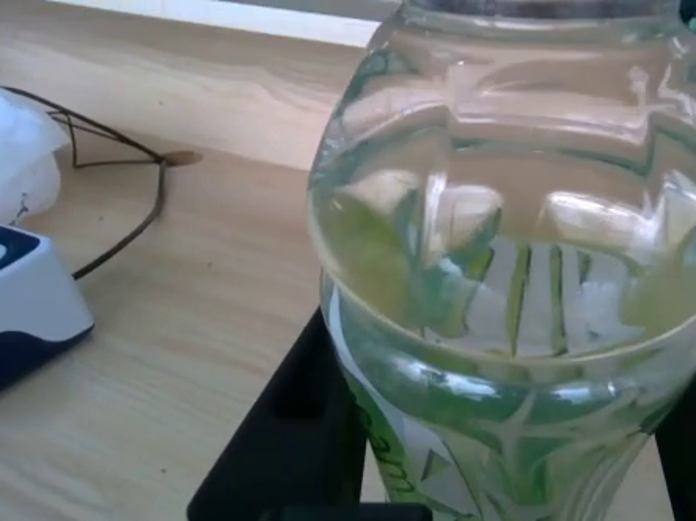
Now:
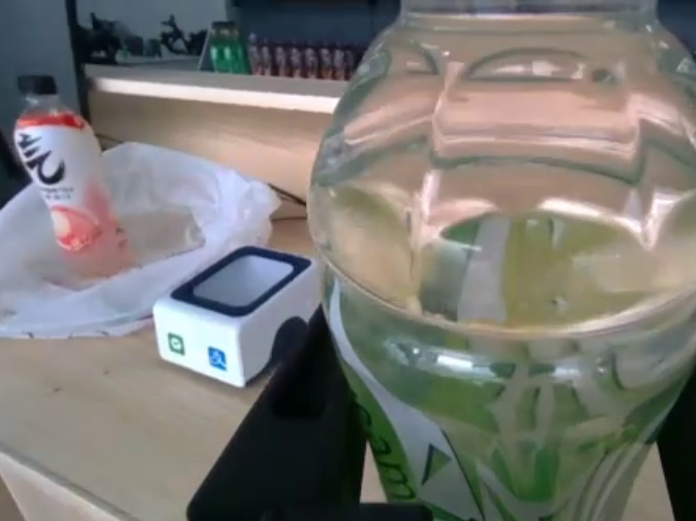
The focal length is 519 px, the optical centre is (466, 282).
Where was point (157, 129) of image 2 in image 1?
out of view
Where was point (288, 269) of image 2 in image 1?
[0, 251]
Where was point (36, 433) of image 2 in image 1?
out of view
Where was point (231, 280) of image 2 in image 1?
out of view
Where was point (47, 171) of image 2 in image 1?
out of view
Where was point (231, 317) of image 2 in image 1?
out of view
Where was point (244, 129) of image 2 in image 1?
[49, 37]
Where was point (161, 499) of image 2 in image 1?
out of view
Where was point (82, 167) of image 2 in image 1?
out of view
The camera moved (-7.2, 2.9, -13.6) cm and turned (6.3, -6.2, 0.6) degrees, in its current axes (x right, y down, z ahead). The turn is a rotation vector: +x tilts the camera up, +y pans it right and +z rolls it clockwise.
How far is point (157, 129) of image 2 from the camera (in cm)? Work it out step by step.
Match in image 1: out of view, so can't triangulate
Depth ≈ 90.4 cm
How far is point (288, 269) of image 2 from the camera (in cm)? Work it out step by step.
Match in image 1: (0, 251)
Lens distortion: small
With the camera's turn undone = (0, 251) rotated by (-6.3, 6.2, -0.6) degrees = (93, 313)
Disparity in x = 93 - 288 = -195 px
Pixels from centre = 93 - 466 = -373 px
Depth = (focal length · move right - pixels from centre · move ahead) / disparity = (519 · (-7.2) - (-373) · (-13.6)) / (-195) = (-3736.8 - 5072.8) / (-195) = -8809.6 / (-195) = 45.2 cm
